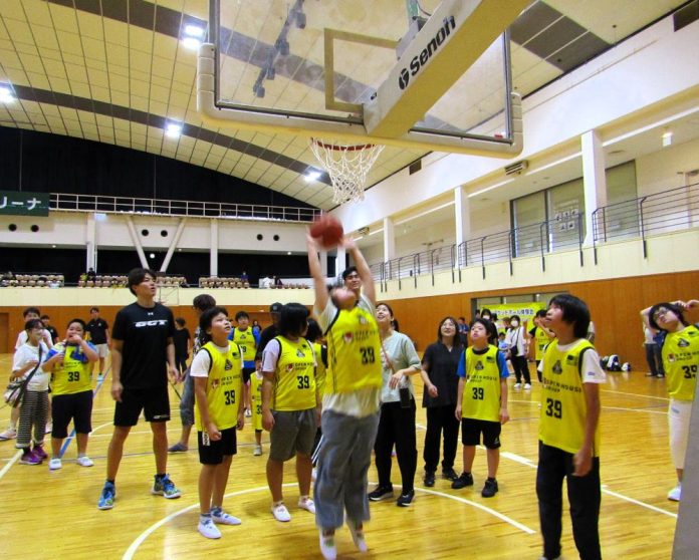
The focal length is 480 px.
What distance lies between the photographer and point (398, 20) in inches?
176

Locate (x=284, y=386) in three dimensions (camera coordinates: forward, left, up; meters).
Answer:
(3.61, 0.48, -0.80)

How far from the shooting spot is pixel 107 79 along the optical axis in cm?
1855

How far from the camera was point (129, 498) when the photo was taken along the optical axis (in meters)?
4.06

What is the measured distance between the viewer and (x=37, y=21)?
594 inches

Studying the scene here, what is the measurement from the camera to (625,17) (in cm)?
1147

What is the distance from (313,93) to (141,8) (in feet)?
40.2

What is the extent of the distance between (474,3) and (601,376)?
94.7 inches

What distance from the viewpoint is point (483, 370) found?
415 cm

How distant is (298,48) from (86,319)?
21.7 meters

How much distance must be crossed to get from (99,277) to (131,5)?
516 inches

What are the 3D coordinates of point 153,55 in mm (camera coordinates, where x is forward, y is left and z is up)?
(16078, 6510, 7442)

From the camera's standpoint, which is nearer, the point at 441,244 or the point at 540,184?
the point at 540,184

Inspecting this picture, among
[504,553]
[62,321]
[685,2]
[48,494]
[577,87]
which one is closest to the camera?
[504,553]

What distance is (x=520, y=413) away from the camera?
24.4 feet

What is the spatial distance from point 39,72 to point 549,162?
18901mm

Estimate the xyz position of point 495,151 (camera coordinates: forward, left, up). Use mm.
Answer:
(5242, -1580, 1395)

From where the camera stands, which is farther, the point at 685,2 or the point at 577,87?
the point at 577,87

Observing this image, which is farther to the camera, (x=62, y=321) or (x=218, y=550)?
(x=62, y=321)

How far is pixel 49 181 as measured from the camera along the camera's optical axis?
2541cm

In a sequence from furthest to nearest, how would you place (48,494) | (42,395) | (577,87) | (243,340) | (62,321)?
(62,321) → (577,87) → (243,340) → (42,395) → (48,494)

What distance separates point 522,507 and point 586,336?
173 cm

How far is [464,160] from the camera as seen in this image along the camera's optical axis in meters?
17.5
